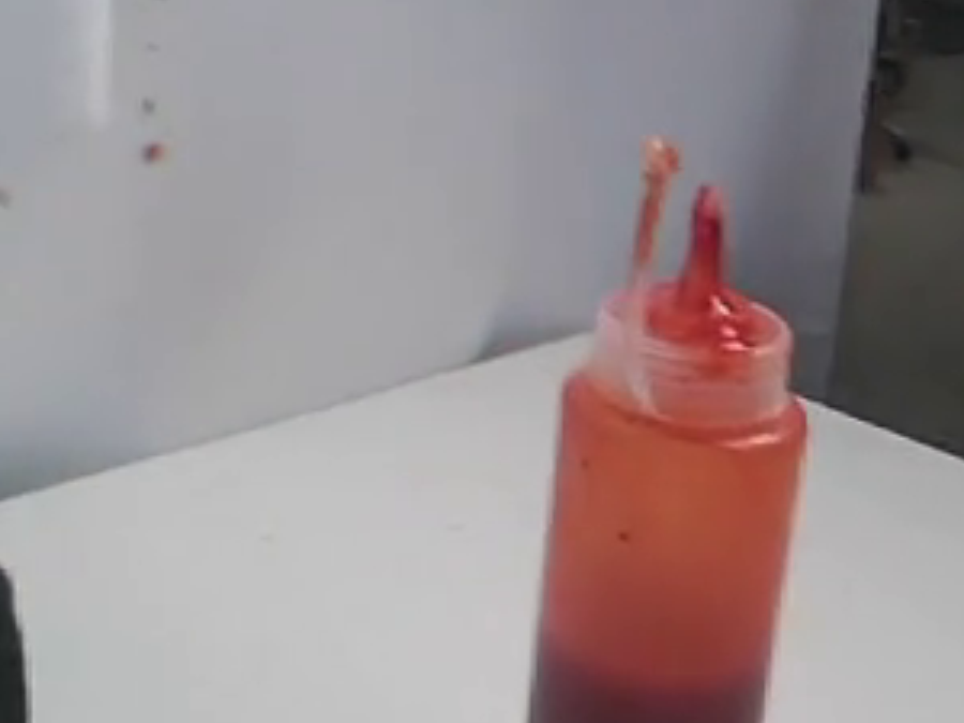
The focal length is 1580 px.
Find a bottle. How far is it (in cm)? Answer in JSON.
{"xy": [660, 602], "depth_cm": 40.9}
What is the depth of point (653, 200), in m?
0.38
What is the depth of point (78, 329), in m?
0.63
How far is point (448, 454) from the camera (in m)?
0.71
